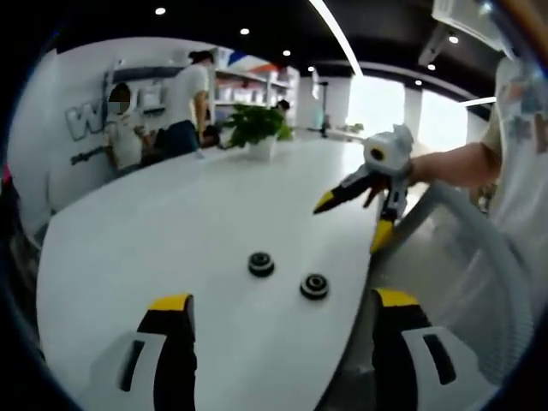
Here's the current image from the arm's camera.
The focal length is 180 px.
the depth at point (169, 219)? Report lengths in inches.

about 16.1in

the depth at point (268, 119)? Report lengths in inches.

about 31.1in

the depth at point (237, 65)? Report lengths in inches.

about 106.0in

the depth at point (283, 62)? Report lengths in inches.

about 142.8in

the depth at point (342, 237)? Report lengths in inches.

about 14.6in

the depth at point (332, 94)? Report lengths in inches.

about 167.5in

